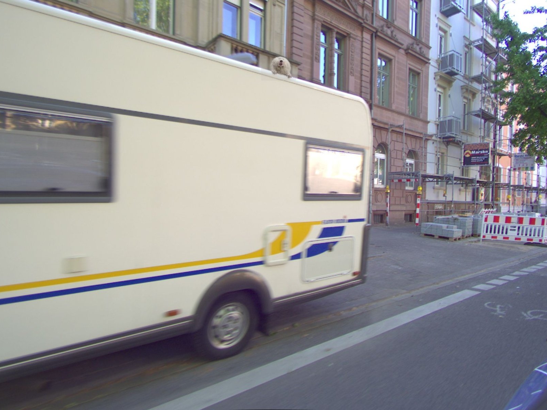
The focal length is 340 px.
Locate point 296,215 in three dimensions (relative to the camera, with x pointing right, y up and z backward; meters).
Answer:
(0.25, -0.11, -3.69)

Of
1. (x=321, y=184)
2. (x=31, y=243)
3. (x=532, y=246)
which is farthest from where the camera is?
(x=532, y=246)

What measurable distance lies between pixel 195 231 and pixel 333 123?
2.03 meters

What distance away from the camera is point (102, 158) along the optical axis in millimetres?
2480

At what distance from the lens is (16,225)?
2.19m

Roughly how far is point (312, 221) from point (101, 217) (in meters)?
2.19

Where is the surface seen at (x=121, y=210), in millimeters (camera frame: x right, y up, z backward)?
(-1161, -44, -2583)

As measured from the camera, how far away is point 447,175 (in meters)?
16.6

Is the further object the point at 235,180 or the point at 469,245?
the point at 469,245

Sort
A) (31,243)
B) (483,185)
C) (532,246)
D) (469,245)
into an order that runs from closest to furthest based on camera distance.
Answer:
(31,243) → (469,245) → (532,246) → (483,185)

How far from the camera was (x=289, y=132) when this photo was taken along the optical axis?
137 inches

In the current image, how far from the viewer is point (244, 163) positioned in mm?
3233

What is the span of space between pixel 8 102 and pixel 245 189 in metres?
1.86

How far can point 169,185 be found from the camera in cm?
277

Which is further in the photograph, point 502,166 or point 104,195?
point 502,166

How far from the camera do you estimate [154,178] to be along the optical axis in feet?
8.88

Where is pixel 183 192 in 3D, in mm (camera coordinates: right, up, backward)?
(-760, 99, -2871)

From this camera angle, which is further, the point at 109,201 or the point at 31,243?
the point at 109,201

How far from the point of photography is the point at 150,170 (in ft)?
8.77

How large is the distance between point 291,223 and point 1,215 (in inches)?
94.9

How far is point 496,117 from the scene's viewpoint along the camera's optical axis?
21.7 meters

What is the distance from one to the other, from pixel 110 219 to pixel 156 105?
927 mm

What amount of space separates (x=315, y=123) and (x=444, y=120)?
686 inches
